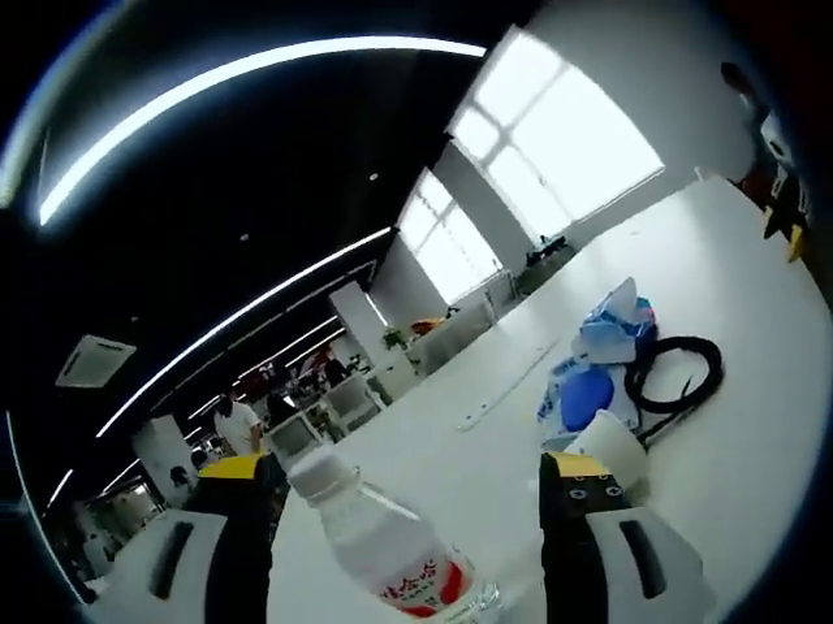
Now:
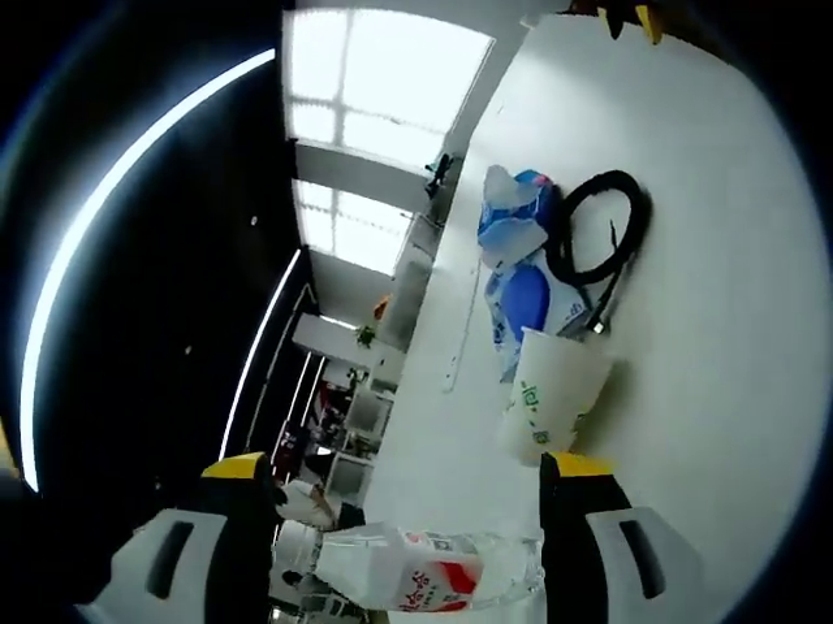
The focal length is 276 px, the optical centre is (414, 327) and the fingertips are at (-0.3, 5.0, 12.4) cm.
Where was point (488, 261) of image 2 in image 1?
[576, 348]
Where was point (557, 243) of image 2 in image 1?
[635, 369]
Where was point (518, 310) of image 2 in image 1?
[575, 400]
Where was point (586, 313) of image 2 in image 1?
[636, 431]
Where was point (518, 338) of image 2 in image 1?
[564, 422]
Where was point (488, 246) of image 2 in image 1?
[586, 336]
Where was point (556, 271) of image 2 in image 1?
[628, 387]
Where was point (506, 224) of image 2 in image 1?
[612, 328]
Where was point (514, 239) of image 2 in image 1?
[609, 344]
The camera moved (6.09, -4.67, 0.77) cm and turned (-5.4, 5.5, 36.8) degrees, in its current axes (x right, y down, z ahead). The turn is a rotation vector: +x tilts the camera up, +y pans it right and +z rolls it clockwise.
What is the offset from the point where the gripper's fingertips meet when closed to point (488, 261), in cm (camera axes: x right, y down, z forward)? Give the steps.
In image 1: (576, 348)
Lens distortion: too large to triangulate
Estimated depth ≈ 33.1 cm
Right of the camera ≈ 9.4 cm
Down from the camera ≈ -8.2 cm
Offset = (right, down, depth) - fingertips = (9.4, -8.2, 33.1) - (-0.3, 5.0, 12.4) = (9.7, -13.2, 20.7) cm
Would the fingertips close on that exact spot? no
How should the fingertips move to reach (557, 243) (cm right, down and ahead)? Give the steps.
In image 1: (635, 369)
Lens distortion: too large to triangulate
Estimated depth ≈ 27.0 cm
Right of the camera ≈ 16.2 cm
Down from the camera ≈ -9.5 cm
Offset = (right, down, depth) - fingertips = (16.2, -9.5, 27.0) - (-0.3, 5.0, 12.4) = (16.5, -14.5, 14.6) cm
Would the fingertips close on that exact spot? no
